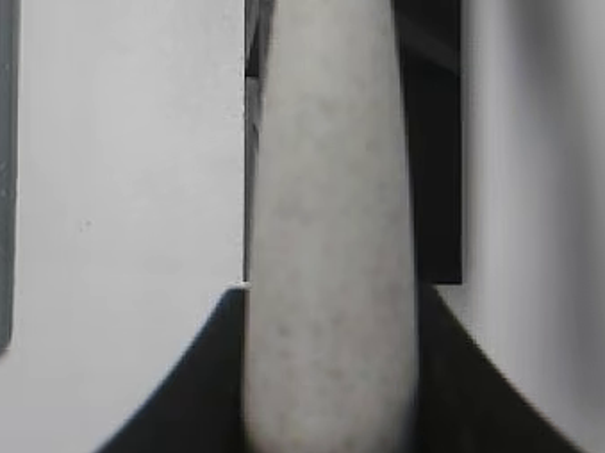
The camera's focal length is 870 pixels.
In camera coordinates, the spot at (502, 157) has a depth of 0.305 m.
Looking through the camera, the spot at (177, 227) is about 0.322 m away.
From where the picture was taken, the spot at (563, 57) is about 0.299 m away.
The spot at (122, 154) is at a depth of 0.323 m.
The camera is separated from the spot at (314, 172) by 0.092 m.
Between the spot at (197, 398) and the spot at (81, 129), the one closer to the camera is the spot at (197, 398).
The spot at (563, 57) and the spot at (314, 172) are 0.232 m apart.
